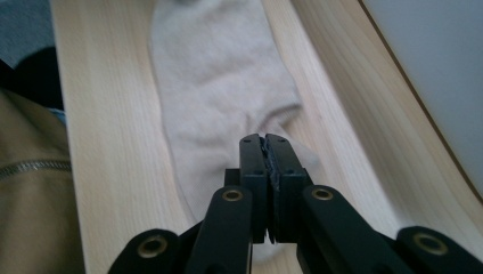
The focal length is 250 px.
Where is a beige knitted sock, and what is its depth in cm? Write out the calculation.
Location: (228, 95)
Edges: (162, 114), (293, 84)
Size in the image = sqrt((293 - 162)^2 + (114 - 84)^2) = 134 px
True size: about 8.9 cm
Depth = focal length * true size / size in the image = 250 * 8.9 / 134 = 16.6 cm
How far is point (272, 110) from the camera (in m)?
0.160
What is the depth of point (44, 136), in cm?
20.9
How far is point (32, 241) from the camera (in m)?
0.161
